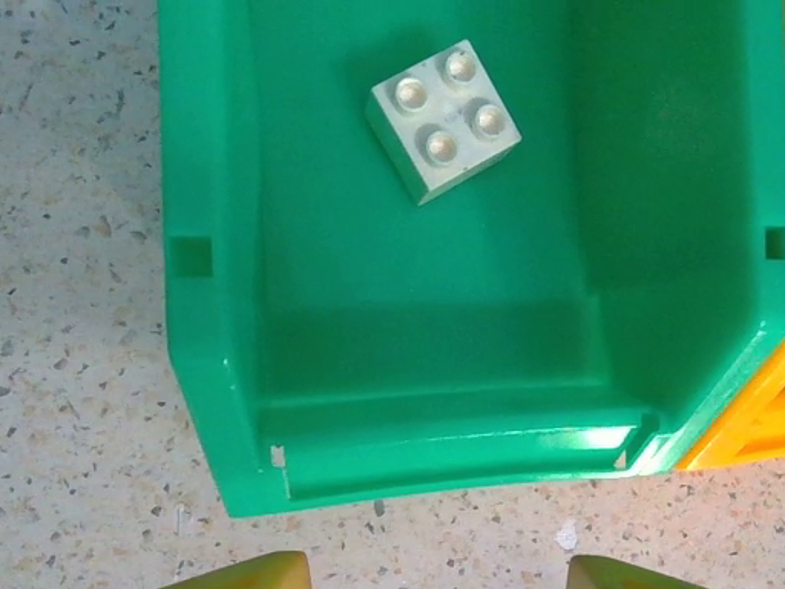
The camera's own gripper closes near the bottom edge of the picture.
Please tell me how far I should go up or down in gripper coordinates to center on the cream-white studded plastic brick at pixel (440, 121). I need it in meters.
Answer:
The TCP, moving up or down in the gripper frame to center on the cream-white studded plastic brick at pixel (440, 121), needs to go 0.059 m up.
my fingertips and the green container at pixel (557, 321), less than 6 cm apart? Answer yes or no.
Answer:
No.
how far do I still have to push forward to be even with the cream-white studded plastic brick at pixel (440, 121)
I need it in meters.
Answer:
Along the gripper's pointing direction, the cream-white studded plastic brick at pixel (440, 121) lies ahead of the fingertips by 0.109 m.
